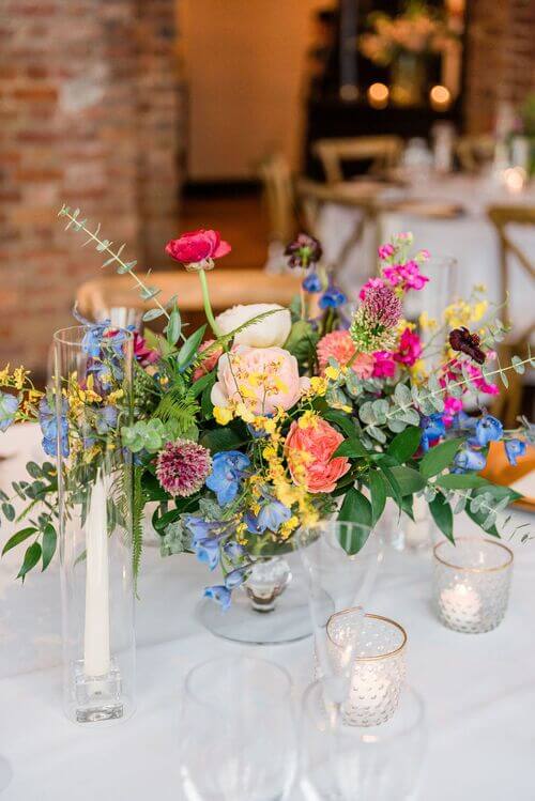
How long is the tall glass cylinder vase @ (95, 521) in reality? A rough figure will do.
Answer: about 0.3 m
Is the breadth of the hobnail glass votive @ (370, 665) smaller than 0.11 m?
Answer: yes
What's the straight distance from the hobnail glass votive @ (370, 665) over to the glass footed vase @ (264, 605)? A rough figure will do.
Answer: about 0.2 m
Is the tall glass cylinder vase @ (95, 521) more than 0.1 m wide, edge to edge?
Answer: no
